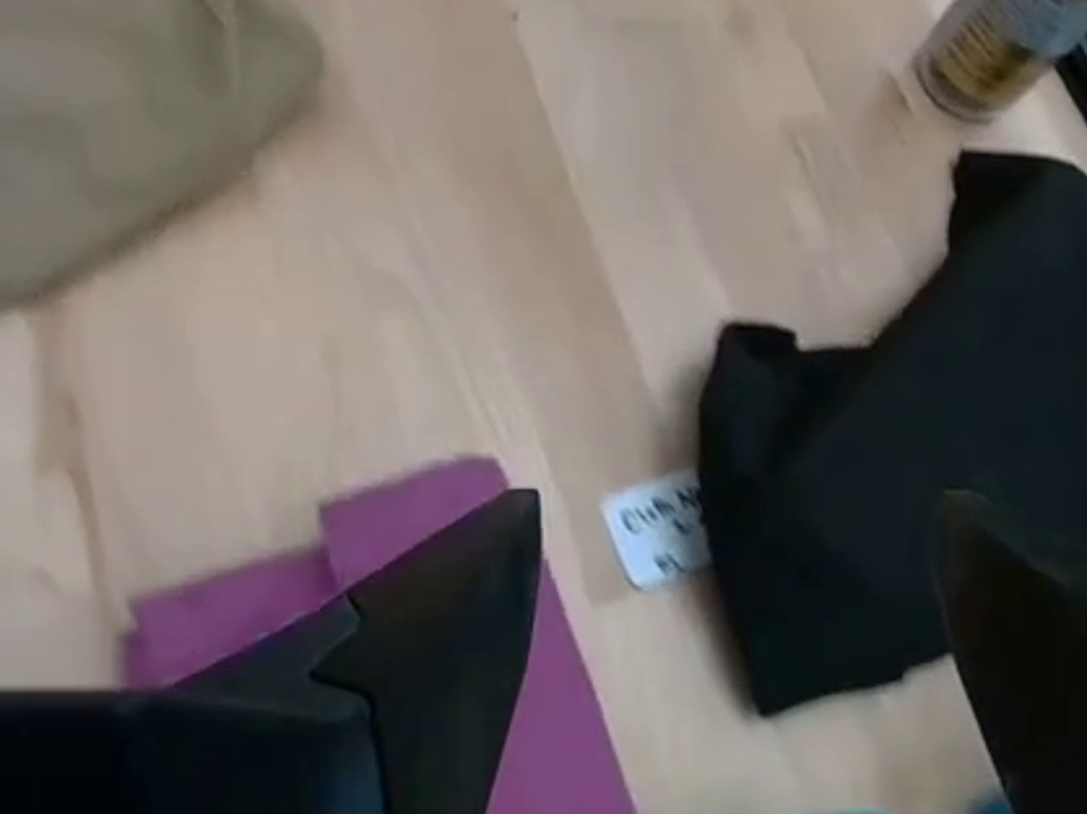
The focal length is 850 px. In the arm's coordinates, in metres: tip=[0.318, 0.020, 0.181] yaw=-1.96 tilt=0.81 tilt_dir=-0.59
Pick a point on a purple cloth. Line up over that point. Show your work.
Purple cloth: pixel (552, 750)
Where the gripper would land: (579, 664)
Offset right in the picture ~ -0.007 m
Offset up in the picture ~ -0.026 m
Picture right, in the arm's axes = (cos(yaw), sin(yaw)) = (cos(-1.96), sin(-1.96)) = (-0.379, -0.925)
Picture up, in the arm's axes = (-sin(yaw), cos(yaw)) = (0.925, -0.379)
Move = offset right * picture right + offset up * picture up = -0.007 * (-0.379, -0.925) + (-0.026) * (0.925, -0.379) = (-0.021, 0.016) m
Goal = tip + move = (0.318, 0.020) + (-0.021, 0.016) = (0.297, 0.036) m
Distance to move = sqrt((-0.021)**2 + 0.016**2) = 0.026 m
Lined up to begin with (within 0.02 m)? 0.026 >= 0.02, so no
